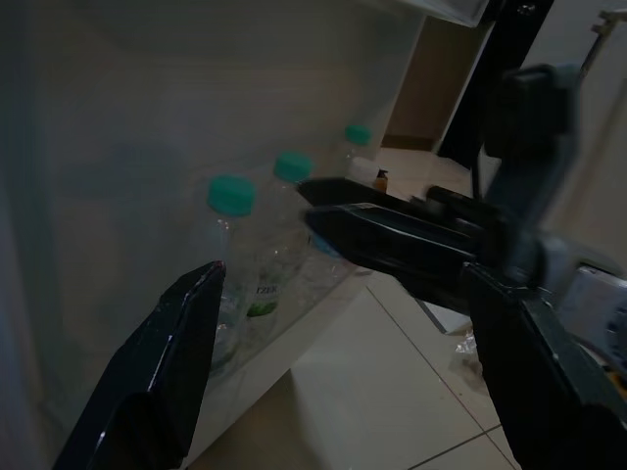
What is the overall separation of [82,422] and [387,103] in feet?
1.550

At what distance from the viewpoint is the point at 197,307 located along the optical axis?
86mm

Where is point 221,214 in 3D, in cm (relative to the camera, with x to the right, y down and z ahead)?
(-5.6, -1.0, 23.6)

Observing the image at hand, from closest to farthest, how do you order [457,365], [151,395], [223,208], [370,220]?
[151,395], [370,220], [223,208], [457,365]

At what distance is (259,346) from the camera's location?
1.109ft

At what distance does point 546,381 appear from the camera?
0.069 metres

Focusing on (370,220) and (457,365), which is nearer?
(370,220)

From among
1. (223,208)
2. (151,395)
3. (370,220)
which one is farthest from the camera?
(223,208)

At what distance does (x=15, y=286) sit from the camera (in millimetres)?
167

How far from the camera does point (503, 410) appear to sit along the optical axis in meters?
0.082

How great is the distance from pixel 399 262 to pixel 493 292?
0.068m

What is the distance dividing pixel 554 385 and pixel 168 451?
71mm

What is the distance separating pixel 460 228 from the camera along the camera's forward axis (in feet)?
0.577

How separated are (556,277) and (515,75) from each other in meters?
0.096

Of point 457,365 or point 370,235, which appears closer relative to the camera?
point 370,235

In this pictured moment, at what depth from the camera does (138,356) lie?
70mm

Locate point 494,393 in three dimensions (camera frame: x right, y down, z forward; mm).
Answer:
(39, 36, 86)

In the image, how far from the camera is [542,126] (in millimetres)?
167

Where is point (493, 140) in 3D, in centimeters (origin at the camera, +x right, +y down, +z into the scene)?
(8.0, -4.1, 17.8)

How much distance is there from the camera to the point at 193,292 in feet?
0.284

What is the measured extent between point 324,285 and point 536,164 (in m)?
0.263

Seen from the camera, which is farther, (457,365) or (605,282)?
(457,365)
